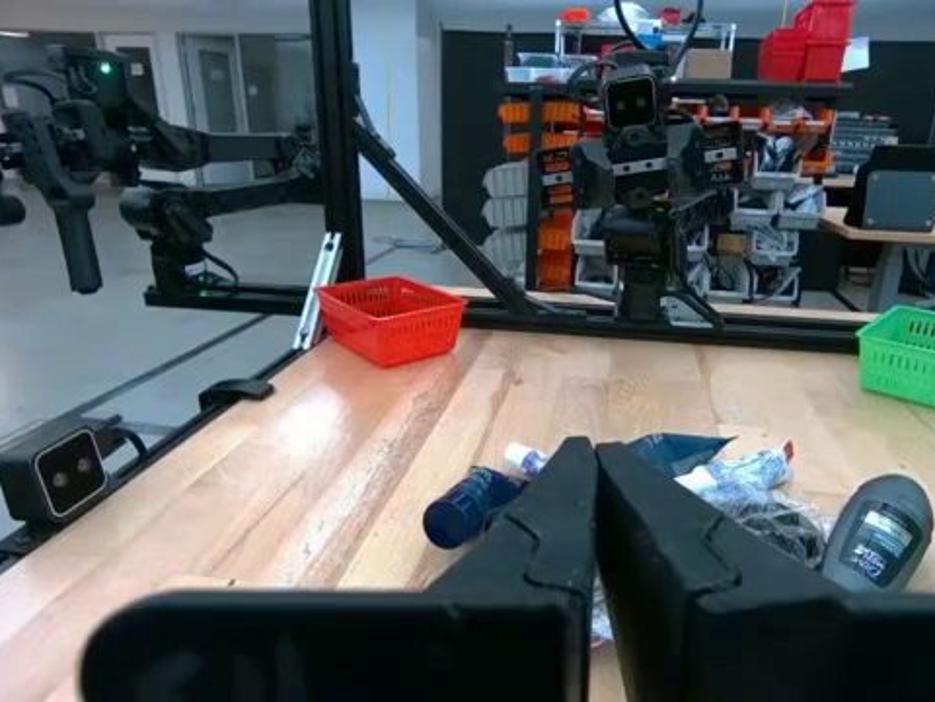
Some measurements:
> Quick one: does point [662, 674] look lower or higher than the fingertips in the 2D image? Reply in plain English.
Point [662, 674] is lower in the 2D image.
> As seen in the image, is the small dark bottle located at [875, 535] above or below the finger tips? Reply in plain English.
The small dark bottle located at [875, 535] appears below the finger tips in the image.
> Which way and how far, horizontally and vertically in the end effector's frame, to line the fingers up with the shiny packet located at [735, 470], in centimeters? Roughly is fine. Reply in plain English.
Aligning the claw with the shiny packet located at [735, 470] in gripper coordinates takes 13 cm to the right and 17 cm down.
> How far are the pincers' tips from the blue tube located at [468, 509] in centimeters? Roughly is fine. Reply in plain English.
It measures 26 cm.
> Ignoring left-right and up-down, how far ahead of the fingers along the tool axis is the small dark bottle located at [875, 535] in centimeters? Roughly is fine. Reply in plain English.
Around 19 cm to go.
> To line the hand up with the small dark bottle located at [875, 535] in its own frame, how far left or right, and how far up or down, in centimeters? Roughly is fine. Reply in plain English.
You'd move 18 cm to the right and 16 cm down.
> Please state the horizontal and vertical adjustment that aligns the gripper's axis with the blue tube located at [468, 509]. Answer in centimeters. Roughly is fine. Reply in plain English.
To center the blue tube located at [468, 509] on the tool axis, the gripper moves 4 cm to the left and 15 cm down.
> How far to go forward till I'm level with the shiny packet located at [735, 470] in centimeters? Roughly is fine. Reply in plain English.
Still 29 cm.
